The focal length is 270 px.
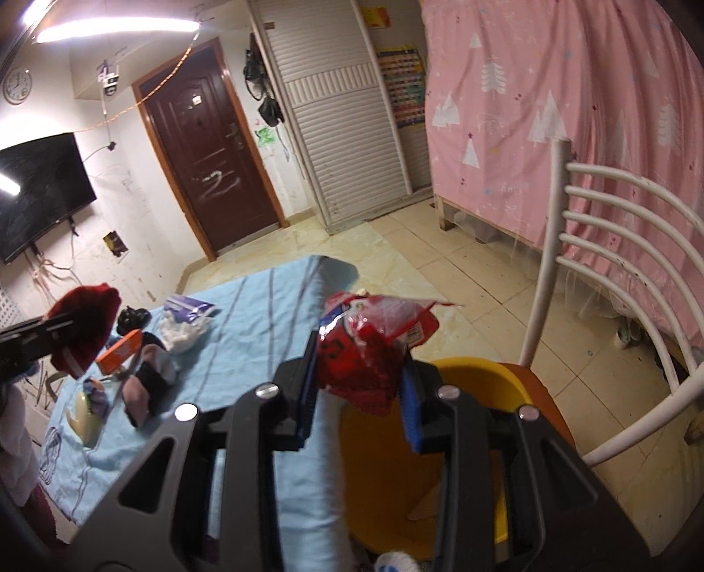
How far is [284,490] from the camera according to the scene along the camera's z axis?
12.6cm

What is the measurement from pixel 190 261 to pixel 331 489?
9.405 ft

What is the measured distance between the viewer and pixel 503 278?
124.3 cm

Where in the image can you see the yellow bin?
(480,396)

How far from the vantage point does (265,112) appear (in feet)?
5.034

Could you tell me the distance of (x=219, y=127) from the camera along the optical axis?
6.404 ft

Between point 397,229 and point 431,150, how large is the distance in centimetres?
64.3

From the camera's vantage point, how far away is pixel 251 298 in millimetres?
309

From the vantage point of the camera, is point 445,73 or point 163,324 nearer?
point 163,324

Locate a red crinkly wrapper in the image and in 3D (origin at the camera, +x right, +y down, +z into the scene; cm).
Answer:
(375, 348), at (0.6, 2.5, 9.4)

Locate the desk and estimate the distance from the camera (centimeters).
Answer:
(246,325), 26.9 centimeters

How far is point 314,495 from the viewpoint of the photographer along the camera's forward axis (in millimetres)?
123

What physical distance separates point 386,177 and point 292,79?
1.052m

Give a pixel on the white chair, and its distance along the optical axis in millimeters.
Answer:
[547,249], 337 millimeters

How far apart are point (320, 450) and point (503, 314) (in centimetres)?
114.3

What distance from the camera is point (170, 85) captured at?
5.064 feet

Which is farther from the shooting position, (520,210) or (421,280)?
(421,280)

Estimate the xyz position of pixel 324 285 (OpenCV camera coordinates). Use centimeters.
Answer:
(-3.6, 0.9, 30.6)

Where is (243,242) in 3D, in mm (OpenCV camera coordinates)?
(-1136, -352, 2556)

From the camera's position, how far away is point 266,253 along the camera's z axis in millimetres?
2233

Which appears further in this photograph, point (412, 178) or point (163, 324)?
point (412, 178)
